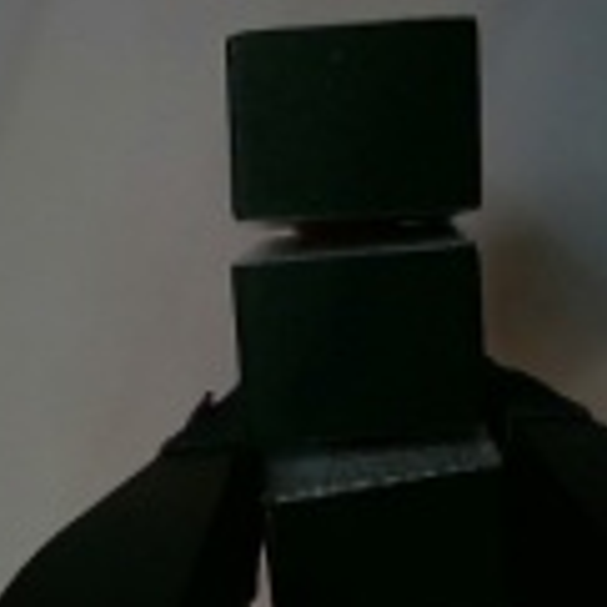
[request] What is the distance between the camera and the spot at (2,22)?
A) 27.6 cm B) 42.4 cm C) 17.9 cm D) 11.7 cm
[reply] A) 27.6 cm
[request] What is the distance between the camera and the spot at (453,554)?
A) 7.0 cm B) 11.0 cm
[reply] B) 11.0 cm
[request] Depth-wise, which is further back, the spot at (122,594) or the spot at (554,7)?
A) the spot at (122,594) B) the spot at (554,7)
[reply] B) the spot at (554,7)
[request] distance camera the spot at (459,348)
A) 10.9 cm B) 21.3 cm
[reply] A) 10.9 cm
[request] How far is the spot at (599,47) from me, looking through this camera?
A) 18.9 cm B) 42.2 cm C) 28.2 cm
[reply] A) 18.9 cm
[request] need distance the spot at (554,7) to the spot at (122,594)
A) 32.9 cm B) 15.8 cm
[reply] B) 15.8 cm
